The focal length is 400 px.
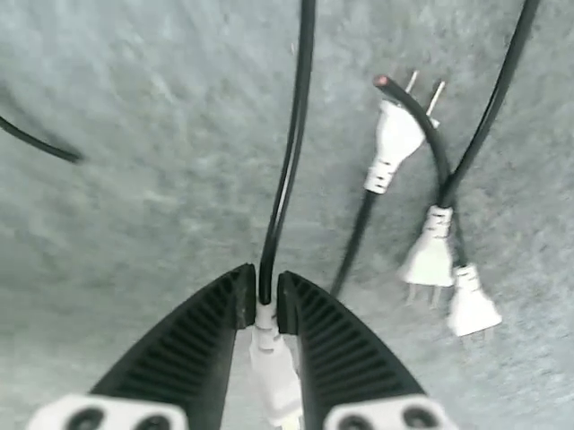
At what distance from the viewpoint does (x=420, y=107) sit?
0.591 ft

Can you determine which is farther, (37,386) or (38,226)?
(37,386)

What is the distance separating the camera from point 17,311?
0.19 m

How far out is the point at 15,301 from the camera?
0.623ft

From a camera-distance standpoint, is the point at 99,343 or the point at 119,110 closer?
the point at 119,110

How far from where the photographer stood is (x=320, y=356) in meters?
0.10

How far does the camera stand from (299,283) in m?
0.12

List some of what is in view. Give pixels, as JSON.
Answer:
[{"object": "white two-prong plug", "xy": [272, 363]}]

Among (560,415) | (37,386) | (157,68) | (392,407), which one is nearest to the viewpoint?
(392,407)

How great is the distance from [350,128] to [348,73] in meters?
0.02

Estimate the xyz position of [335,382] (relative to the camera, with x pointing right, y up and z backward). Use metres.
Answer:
(0.009, -0.036, -0.087)

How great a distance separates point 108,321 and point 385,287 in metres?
0.14

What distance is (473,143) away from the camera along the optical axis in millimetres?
195

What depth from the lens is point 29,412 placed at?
21.6 cm

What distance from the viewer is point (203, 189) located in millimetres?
183

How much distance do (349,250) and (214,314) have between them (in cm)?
11.0

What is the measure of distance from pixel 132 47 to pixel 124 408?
0.439 ft

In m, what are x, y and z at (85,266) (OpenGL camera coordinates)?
(-0.097, -0.024, -0.188)
